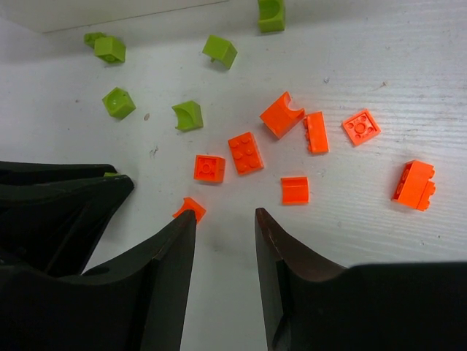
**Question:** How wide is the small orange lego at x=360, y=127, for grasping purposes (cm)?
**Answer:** 1.6 cm

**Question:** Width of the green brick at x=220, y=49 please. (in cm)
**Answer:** 1.4 cm

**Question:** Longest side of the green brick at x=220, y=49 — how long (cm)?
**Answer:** 2.1 cm

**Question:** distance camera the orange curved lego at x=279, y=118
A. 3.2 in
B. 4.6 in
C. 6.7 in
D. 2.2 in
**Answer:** C

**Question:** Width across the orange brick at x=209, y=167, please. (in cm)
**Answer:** 1.9 cm

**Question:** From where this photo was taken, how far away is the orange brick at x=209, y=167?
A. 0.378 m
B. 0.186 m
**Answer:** B

